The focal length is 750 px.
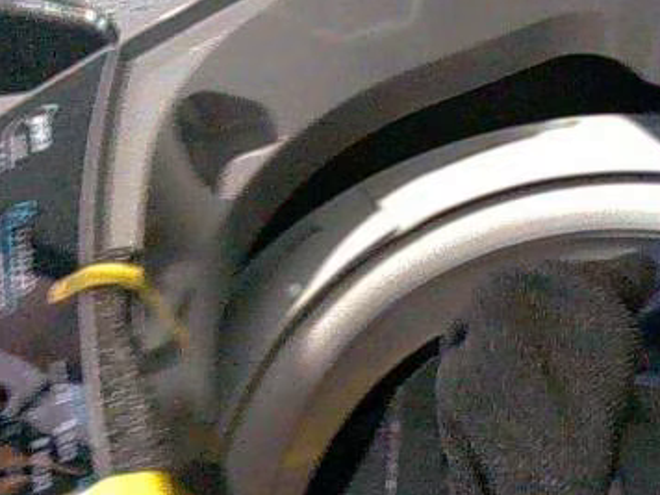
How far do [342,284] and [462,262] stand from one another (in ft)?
0.23

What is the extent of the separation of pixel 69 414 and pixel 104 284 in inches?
1.84

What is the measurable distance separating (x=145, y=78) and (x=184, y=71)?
0.054 ft

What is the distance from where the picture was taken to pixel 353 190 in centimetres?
43.1

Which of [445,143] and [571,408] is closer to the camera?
[571,408]

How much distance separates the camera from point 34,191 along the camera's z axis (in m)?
0.29

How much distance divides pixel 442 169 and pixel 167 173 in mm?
175

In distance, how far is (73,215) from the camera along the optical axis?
266 mm

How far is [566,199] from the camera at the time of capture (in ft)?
1.38

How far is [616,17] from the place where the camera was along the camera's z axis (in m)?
0.36

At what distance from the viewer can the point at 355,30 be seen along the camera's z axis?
363 mm

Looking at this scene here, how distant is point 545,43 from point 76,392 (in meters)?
0.29

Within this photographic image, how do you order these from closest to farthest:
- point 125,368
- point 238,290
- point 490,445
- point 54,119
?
point 490,445 < point 125,368 < point 54,119 < point 238,290

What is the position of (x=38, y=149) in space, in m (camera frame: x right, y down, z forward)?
(-0.110, -0.037, 0.305)

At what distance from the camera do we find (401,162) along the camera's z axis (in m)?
0.43

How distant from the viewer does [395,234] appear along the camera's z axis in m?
0.42

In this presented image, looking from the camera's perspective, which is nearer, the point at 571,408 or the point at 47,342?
the point at 571,408

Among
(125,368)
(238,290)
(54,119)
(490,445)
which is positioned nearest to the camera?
(490,445)

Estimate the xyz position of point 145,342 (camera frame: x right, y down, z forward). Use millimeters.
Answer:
(-55, 29, 235)

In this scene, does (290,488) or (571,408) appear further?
(290,488)

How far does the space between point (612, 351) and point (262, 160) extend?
291 mm

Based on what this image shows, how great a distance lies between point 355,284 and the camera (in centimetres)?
42.2

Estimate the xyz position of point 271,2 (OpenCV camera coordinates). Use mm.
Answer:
(-25, -108, 344)
